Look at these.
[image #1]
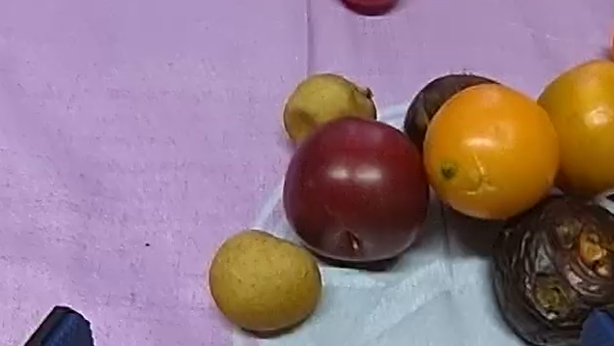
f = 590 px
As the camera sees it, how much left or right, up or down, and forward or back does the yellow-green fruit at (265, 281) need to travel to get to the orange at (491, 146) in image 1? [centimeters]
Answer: 5.4 centimeters to the right, 3.2 centimeters up and 0.0 centimeters back.
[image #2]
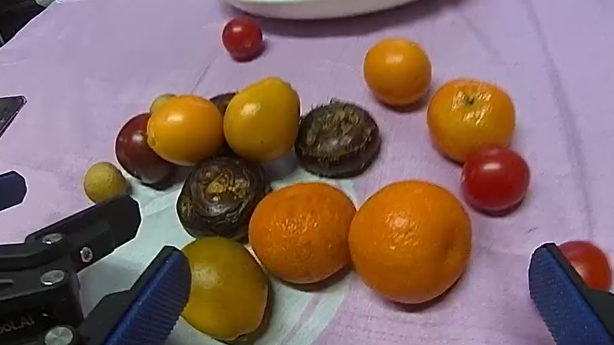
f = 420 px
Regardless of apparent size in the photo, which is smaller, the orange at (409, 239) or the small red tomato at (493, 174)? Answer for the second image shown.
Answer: The small red tomato.
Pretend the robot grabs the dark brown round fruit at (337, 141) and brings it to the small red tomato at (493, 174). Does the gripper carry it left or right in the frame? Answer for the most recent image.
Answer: Right.
